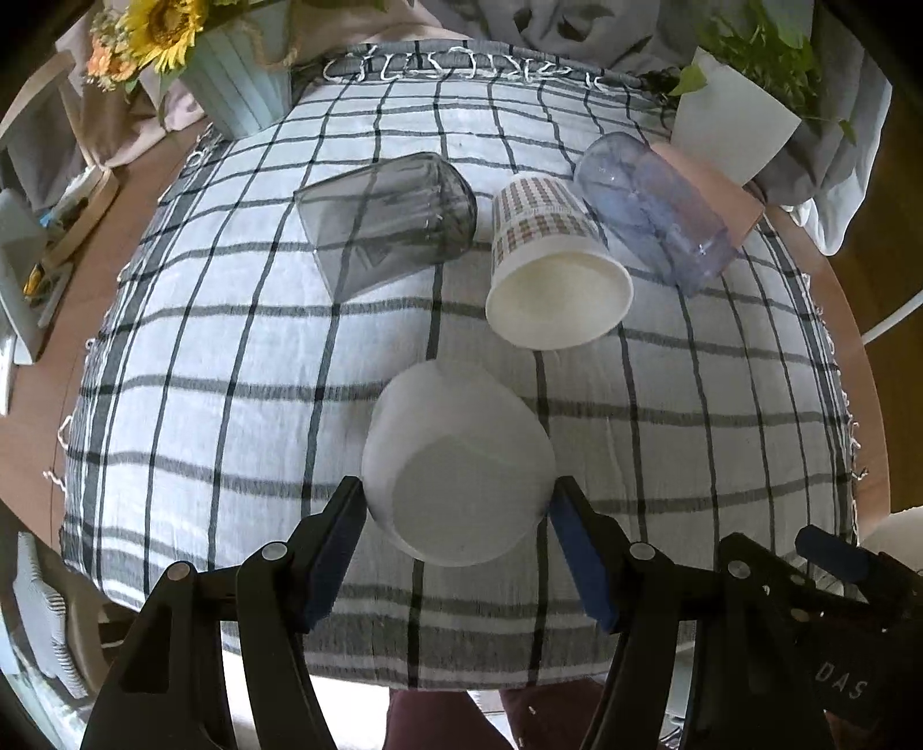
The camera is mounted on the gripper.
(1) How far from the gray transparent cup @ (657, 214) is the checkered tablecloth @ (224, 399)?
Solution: Just about 29.6 cm.
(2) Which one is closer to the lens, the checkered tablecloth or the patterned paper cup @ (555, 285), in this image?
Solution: The patterned paper cup sits closer.
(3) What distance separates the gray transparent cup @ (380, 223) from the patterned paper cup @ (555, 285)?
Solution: The distance is about 9.3 cm.
